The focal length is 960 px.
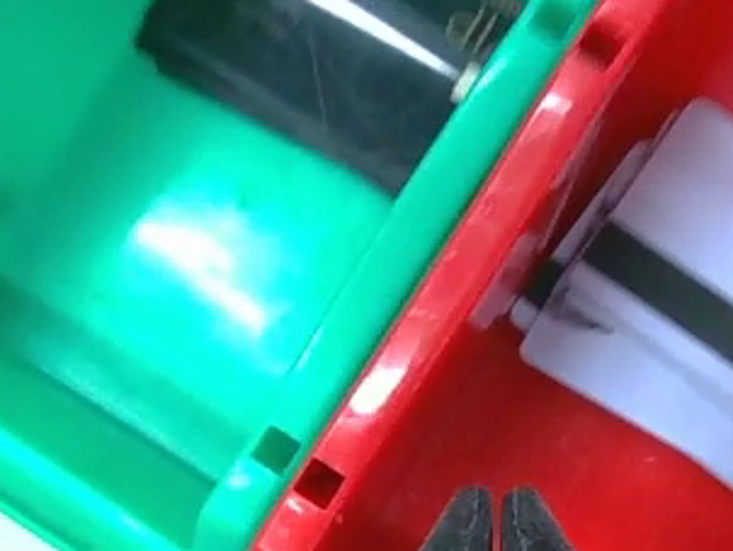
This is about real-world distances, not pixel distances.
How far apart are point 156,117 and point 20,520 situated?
0.341ft

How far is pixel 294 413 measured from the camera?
168mm

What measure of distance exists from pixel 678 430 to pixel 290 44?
5.18 inches

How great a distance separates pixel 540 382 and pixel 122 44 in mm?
133

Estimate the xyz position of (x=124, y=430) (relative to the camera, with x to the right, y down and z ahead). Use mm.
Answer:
(-61, 40, 248)

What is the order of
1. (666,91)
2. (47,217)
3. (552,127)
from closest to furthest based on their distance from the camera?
(552,127), (666,91), (47,217)

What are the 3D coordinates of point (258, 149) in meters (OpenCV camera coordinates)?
(-0.026, -0.031, 0.251)

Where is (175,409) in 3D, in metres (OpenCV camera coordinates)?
(-0.048, 0.034, 0.248)

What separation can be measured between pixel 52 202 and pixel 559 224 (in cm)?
13.0

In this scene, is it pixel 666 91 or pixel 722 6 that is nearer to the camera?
pixel 722 6

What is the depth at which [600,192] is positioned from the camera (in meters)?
0.226

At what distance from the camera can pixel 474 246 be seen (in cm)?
16.3

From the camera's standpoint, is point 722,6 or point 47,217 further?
point 47,217

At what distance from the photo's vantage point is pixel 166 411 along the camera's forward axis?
24.8cm

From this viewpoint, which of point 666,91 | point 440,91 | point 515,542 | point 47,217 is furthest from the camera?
point 47,217

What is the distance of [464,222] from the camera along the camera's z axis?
0.538 ft

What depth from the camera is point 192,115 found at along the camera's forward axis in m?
0.255

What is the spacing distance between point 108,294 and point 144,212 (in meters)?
0.023

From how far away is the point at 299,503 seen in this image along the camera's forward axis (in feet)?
0.534

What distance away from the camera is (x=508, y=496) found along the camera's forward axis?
0.142m

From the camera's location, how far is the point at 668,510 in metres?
0.221

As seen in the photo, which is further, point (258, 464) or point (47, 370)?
point (47, 370)

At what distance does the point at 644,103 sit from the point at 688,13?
1.04 inches
